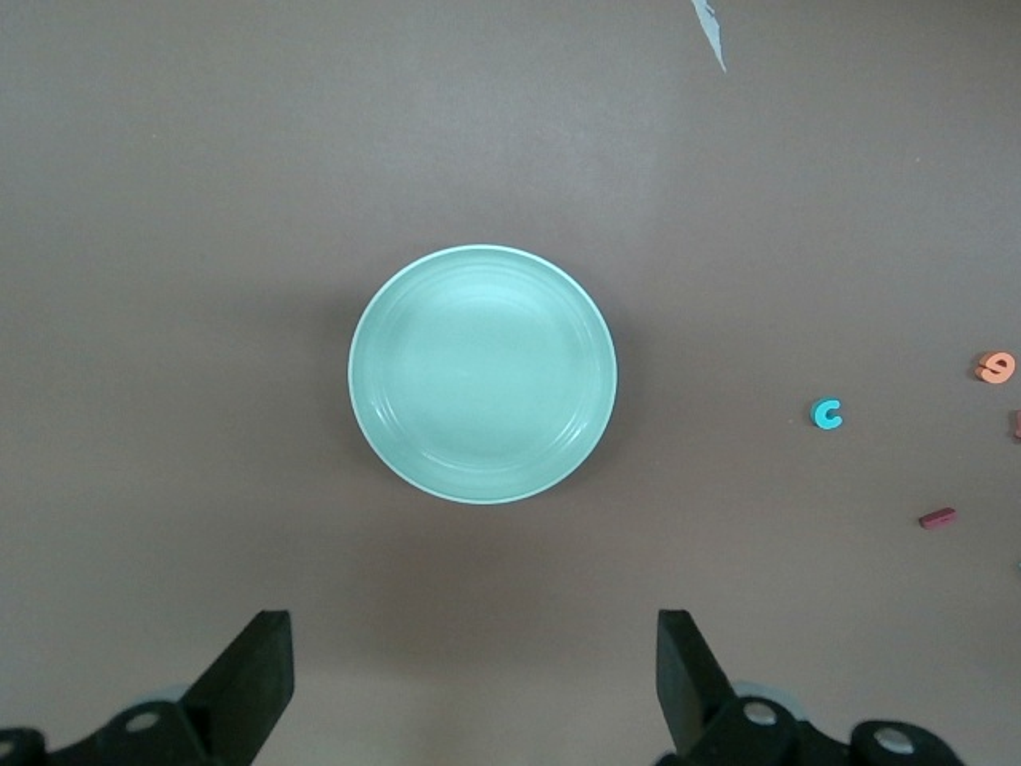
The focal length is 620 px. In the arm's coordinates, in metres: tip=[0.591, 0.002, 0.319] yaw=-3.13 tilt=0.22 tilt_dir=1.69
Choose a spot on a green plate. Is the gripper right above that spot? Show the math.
Green plate: at (484, 363)
Where the gripper would land: (491, 346)
Error right in the image ≈ -0.005 m
Error up in the image ≈ -0.013 m
Image right, in the arm's axes = (cos(yaw), sin(yaw)) = (cos(-3.13), sin(-3.13)) = (-1.000, -0.012)
Image up, in the arm's axes = (-sin(yaw), cos(yaw)) = (0.012, -1.000)
Move = error right × image right + error up × image up = -0.005 × (-1.000, -0.012) + (-0.013) × (0.012, -1.000) = (0.005, 0.013) m
Goal = tip + move = (0.591, 0.002) + (0.005, 0.013) = (0.596, 0.015) m
Length of the move = √(0.005² + 0.013²) = 0.014 m
Lined up (within 0.02 m)? 0.014 < 0.02, so yes
